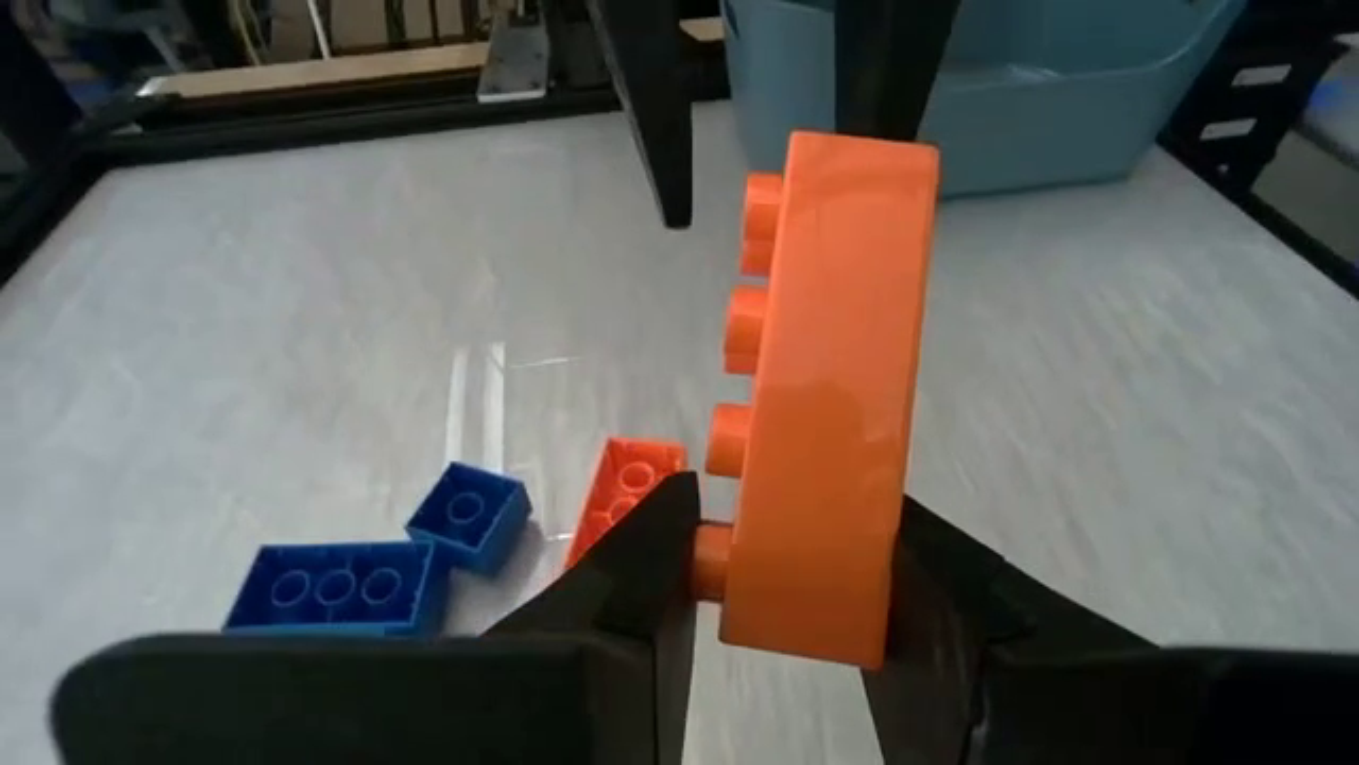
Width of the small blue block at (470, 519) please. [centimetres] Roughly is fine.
4 cm

